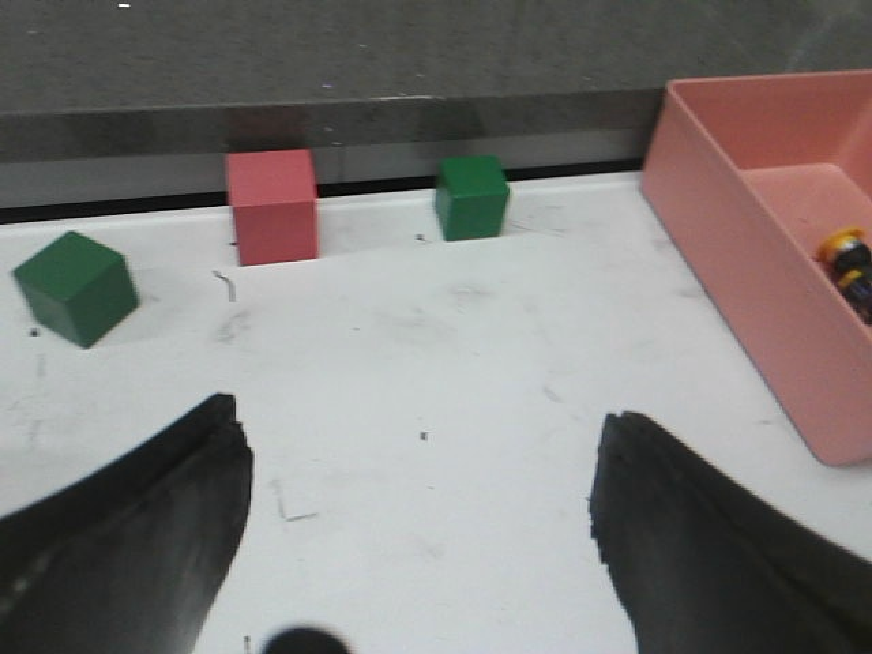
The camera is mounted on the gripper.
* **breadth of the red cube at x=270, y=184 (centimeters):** 6
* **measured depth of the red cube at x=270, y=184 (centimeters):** 48
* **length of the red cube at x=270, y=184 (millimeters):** 82
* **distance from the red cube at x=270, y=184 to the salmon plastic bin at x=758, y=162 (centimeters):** 46
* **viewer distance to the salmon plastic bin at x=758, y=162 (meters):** 0.64
